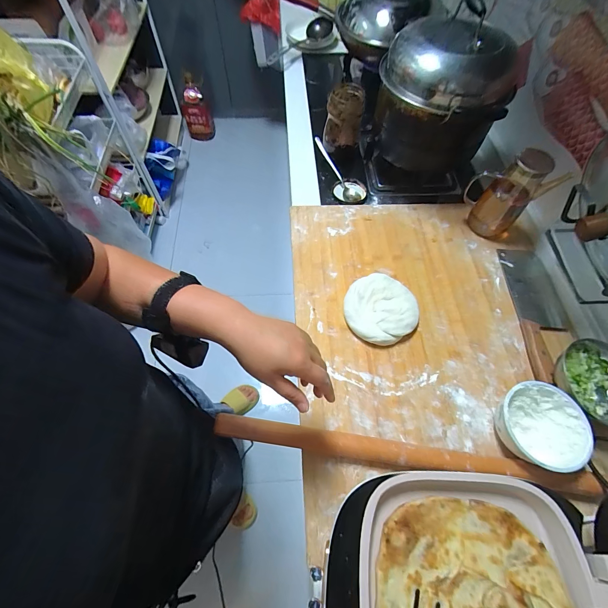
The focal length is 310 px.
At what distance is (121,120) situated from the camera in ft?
3.898

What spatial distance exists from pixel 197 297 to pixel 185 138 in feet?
7.264

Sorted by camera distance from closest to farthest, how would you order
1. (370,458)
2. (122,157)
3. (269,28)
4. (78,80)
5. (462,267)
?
(370,458), (462,267), (78,80), (122,157), (269,28)

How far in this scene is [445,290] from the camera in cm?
63.2

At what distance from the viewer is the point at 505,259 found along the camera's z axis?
65.5 centimetres

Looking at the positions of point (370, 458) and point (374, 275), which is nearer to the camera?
point (370, 458)

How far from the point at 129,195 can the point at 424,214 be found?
110.5 centimetres

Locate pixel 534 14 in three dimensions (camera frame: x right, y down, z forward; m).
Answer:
(0.488, -0.611, 0.658)

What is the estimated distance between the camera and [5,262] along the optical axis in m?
0.181

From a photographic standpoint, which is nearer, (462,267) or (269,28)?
(462,267)

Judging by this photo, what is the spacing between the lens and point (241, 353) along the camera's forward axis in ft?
1.074

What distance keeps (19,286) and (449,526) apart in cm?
50.7

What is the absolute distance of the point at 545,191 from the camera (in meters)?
0.587

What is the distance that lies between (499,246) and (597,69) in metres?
0.317

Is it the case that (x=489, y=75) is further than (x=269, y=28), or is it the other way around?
(x=269, y=28)

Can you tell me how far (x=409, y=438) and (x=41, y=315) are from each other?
0.503 m

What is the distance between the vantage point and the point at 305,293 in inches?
24.70

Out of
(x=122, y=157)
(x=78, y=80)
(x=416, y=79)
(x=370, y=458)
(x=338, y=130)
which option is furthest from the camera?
(x=122, y=157)

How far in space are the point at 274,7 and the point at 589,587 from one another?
1849mm

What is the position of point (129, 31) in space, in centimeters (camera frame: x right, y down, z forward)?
(-68.0, -106.0, 121.1)

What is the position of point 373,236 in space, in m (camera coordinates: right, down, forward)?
(0.154, -0.151, 0.695)

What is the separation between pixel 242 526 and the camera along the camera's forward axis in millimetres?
1064

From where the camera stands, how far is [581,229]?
447 millimetres
